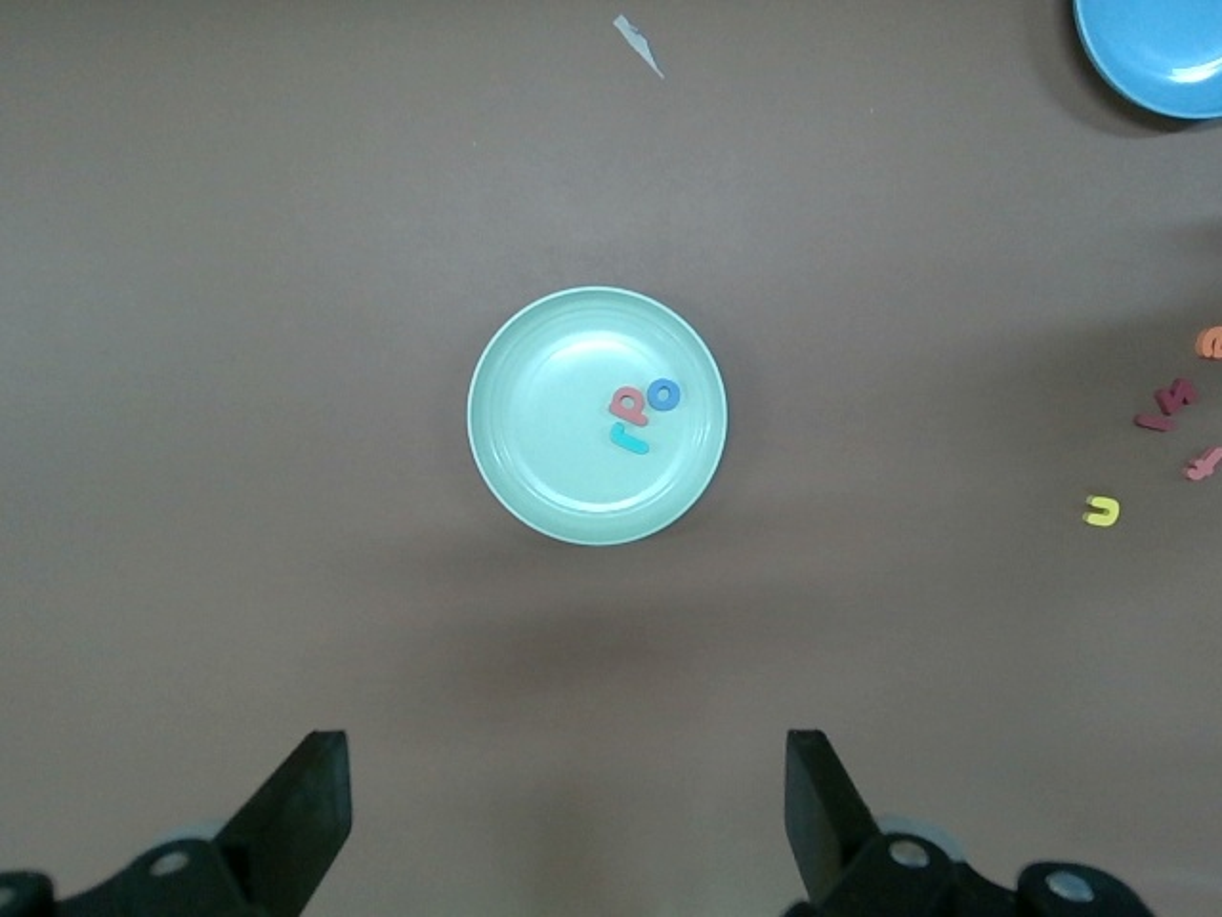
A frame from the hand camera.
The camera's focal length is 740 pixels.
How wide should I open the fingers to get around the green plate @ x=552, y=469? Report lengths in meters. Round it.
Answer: 0.20
